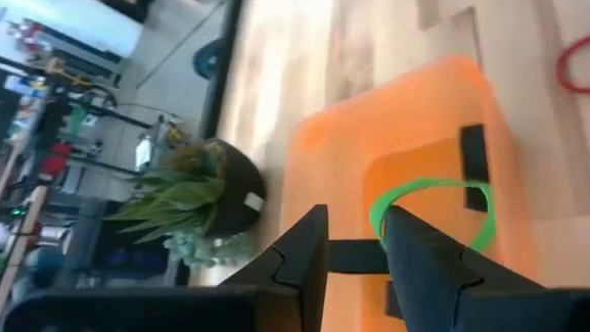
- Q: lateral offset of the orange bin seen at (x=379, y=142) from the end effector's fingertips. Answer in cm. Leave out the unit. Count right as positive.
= 2.7
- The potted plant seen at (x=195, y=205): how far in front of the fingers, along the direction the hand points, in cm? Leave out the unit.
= 14.2
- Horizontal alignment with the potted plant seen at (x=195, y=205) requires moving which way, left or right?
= left
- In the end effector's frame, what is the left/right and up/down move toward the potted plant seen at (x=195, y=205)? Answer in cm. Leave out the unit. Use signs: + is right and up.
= [-11.7, -7.0]
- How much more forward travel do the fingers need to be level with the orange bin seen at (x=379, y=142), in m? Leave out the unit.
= 0.128
